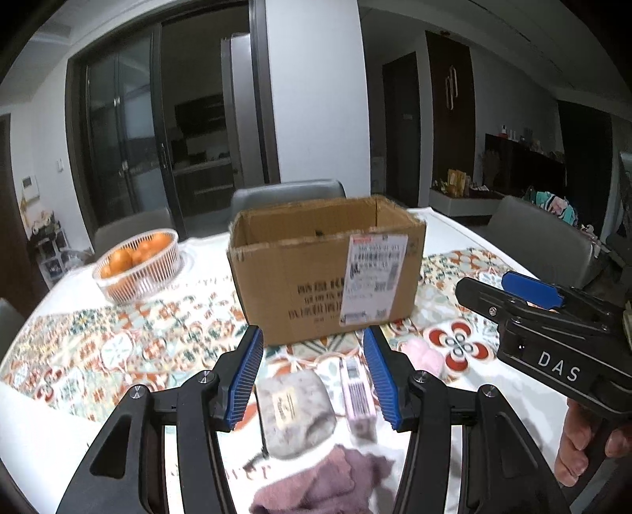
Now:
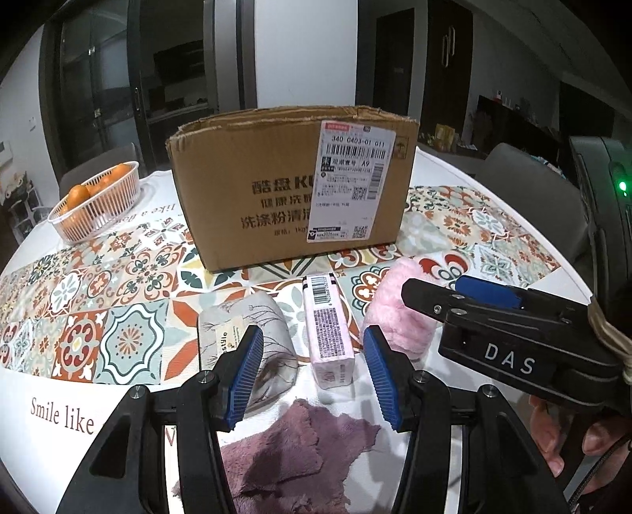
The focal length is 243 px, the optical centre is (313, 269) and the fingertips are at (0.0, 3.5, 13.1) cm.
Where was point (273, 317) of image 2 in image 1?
[317, 387]
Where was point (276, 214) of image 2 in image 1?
[315, 307]
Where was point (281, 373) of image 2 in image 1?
[324, 426]
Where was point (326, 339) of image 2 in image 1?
[357, 403]
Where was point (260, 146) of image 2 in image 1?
[303, 260]
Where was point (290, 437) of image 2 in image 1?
[330, 468]
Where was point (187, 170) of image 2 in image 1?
[246, 276]
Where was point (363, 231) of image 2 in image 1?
[383, 313]
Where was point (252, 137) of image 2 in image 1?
[297, 253]
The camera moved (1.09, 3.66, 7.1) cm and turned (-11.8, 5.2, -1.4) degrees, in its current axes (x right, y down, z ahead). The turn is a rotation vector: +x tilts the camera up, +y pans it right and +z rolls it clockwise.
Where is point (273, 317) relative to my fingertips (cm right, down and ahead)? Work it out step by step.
In image 1: (317, 387)
Lens distortion: too large to triangulate
Depth ≈ 17.9 cm
Right of the camera = (x - centre x) * depth / focal length = (273 - 313) * 17.9 / 243 = -2.9 cm
Down from the camera = (y - centre y) * depth / focal length = (317 - 269) * 17.9 / 243 = 3.5 cm
From the fingertips = (right, down, depth) - fingertips = (-2.9, 3.5, 17.9) - (0.0, 3.5, 13.1) = (-2.9, 0.0, 4.8) cm
Between the fingers? no
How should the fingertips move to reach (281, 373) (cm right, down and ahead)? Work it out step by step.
In image 1: (324, 426)
Lens distortion: too large to triangulate
Depth ≈ 16.3 cm
Right of the camera ≈ -2.3 cm
Down from the camera ≈ 7.5 cm
From the fingertips = (right, down, depth) - fingertips = (-2.3, 7.5, 16.3) - (0.0, 3.5, 13.1) = (-2.3, 4.0, 3.2) cm
Between the fingers? no
